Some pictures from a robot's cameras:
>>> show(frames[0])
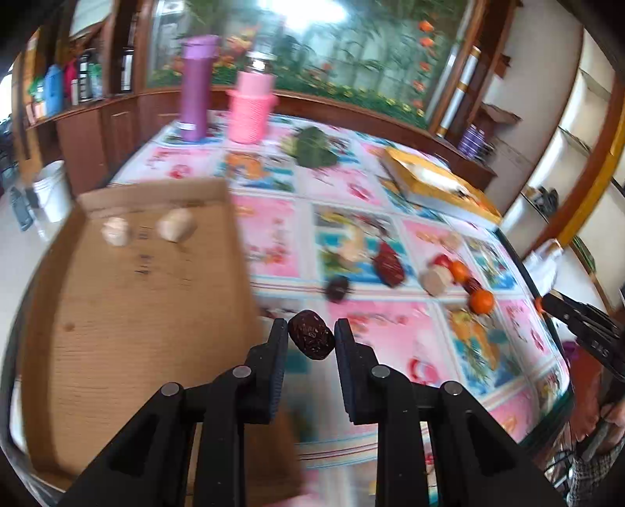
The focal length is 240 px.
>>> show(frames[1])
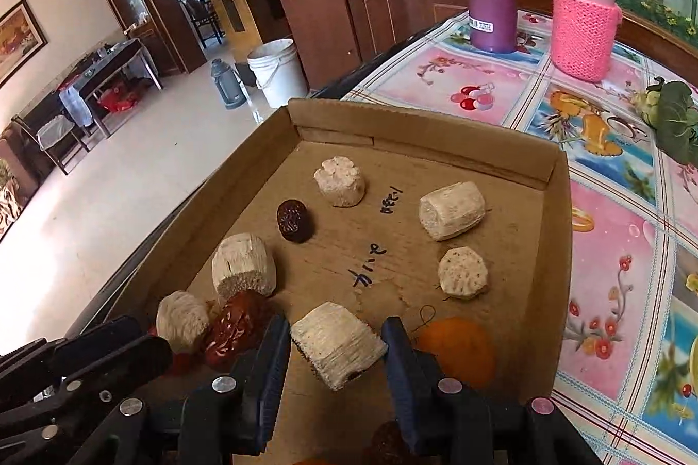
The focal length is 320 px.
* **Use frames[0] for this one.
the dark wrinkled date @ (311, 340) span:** 28 mm
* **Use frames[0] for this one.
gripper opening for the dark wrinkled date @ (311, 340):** 20 mm
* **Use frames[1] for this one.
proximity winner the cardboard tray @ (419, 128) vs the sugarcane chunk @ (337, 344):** the sugarcane chunk
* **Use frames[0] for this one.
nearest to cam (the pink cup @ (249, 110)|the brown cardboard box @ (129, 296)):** the brown cardboard box
